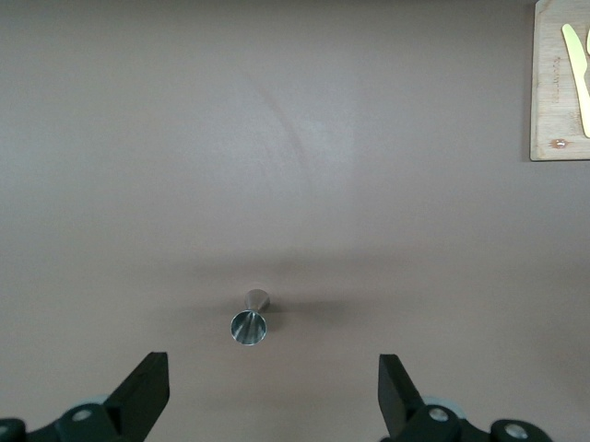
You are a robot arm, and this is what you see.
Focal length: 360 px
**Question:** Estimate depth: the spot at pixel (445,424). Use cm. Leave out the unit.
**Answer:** 9.9

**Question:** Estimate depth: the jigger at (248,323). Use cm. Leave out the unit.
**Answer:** 48.1

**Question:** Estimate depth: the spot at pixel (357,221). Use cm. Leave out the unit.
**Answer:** 56.8

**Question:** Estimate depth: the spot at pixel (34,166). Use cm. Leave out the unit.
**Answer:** 55.1

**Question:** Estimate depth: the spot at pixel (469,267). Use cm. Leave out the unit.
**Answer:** 57.9

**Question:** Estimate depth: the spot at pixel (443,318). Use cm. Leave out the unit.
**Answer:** 58.8

